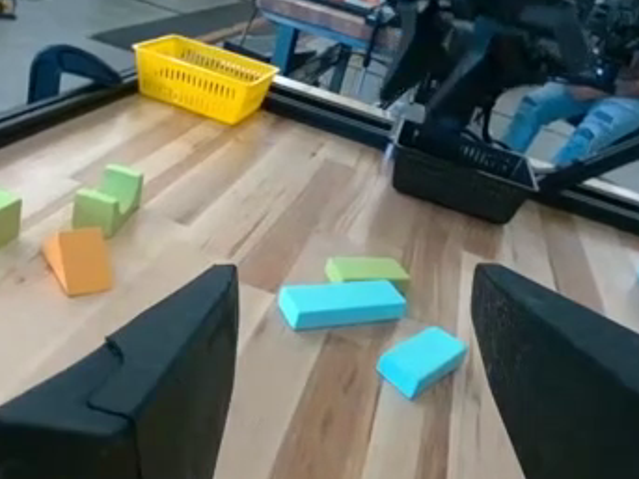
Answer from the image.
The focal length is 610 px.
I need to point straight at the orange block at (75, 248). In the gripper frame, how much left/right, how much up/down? Move the gripper 15.9 centimeters left and 10.9 centimeters down.
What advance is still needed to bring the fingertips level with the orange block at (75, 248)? Close to 24.8 centimeters.
